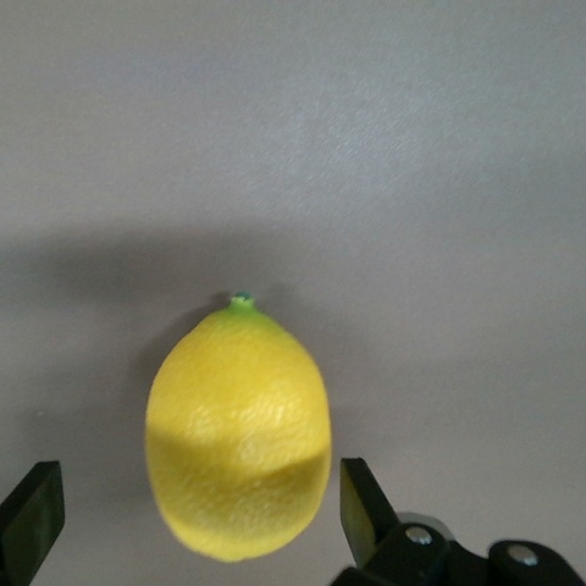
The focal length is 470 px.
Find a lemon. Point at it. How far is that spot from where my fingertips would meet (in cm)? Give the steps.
Where the fingertips would meet: at (202, 466), depth ≈ 16.4 cm
Lemon: at (237, 409), depth ≈ 13.7 cm
Ahead = object depth - fingertip depth = 13.7 - 16.4 = -2.7 cm
Right of the fingertips ≈ 1.2 cm
Down from the fingertips ≈ -2.7 cm
Total distance = √(ahead² + right² + down²) = √((-2.7)² + 1.2² + (-2.7)²) = 4.0 cm
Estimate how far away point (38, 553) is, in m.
0.129
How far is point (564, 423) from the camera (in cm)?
19.1
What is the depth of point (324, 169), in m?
0.174
